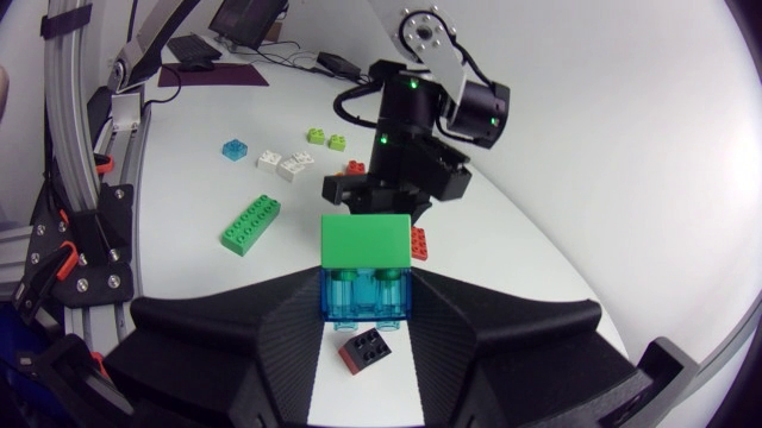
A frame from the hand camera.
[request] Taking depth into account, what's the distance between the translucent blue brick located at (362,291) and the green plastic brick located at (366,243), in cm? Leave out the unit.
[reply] 1.7
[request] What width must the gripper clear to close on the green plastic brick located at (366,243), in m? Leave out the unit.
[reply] 0.019
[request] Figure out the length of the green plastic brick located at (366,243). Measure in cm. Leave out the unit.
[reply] 3.1
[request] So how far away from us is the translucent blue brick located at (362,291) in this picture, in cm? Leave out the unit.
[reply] 9.0
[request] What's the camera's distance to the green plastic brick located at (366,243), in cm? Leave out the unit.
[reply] 9.3
